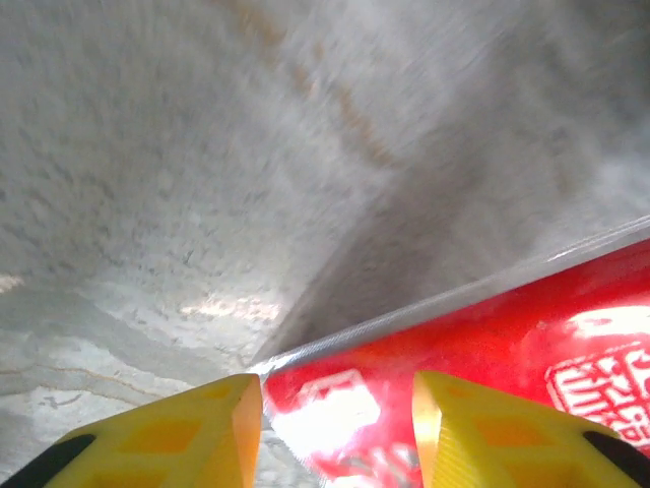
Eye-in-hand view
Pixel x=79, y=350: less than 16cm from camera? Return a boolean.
True
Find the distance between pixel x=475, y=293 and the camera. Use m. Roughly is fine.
Looks like 0.17m.
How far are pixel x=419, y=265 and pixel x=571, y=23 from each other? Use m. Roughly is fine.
approx 0.11m
